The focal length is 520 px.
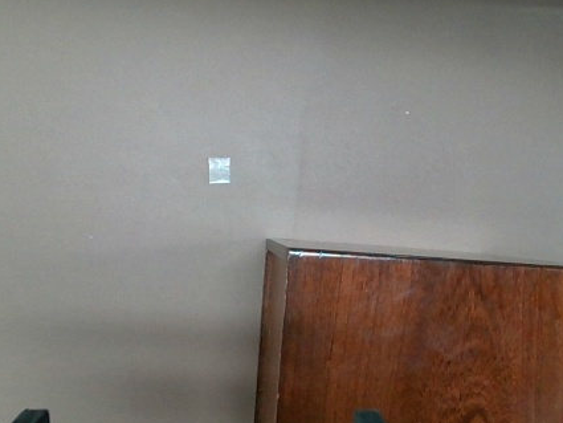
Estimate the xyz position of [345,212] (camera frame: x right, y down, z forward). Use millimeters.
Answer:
(73, 2, 610)

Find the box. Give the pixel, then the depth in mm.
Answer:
(437, 387), 397 mm

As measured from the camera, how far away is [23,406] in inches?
21.88

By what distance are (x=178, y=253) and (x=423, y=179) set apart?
30.0 cm

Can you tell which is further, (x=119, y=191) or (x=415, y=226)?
(x=415, y=226)

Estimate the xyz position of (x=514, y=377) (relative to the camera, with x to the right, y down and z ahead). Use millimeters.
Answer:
(178, 128, 405)

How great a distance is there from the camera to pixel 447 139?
62.8 centimetres

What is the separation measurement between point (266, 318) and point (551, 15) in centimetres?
49.4

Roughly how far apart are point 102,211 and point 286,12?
1.030ft

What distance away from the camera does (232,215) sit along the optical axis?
0.593 m

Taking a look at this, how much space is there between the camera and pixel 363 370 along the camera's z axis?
0.390 m

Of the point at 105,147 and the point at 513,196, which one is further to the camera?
the point at 513,196

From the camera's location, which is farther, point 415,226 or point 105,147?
point 415,226

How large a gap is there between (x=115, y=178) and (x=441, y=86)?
0.396 metres

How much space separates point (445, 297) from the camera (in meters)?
0.400

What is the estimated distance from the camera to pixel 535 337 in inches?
16.07

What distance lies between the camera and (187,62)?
59.2 centimetres

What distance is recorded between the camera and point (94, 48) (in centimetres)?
57.9
